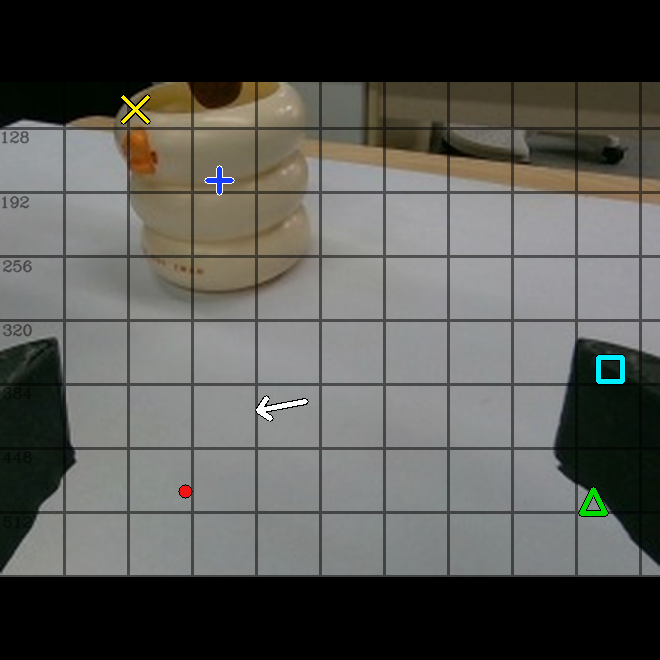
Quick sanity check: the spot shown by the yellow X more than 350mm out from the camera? No.
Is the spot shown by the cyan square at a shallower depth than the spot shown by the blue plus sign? Yes.
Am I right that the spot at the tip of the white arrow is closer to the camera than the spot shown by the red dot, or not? No.
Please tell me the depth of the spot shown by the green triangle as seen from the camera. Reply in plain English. Around 195mm.
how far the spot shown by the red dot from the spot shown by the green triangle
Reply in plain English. The distance is about 145mm.
